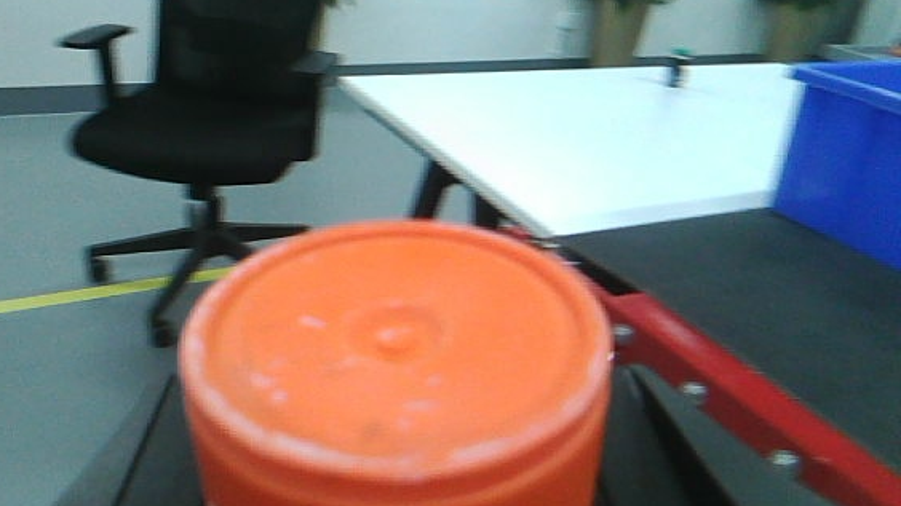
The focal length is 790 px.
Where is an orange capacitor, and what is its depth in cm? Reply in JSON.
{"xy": [398, 379], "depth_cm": 7.8}
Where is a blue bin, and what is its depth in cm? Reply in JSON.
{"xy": [845, 162], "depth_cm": 86.4}
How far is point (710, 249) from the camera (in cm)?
86.2
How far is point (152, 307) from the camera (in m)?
2.178
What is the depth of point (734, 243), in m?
0.874
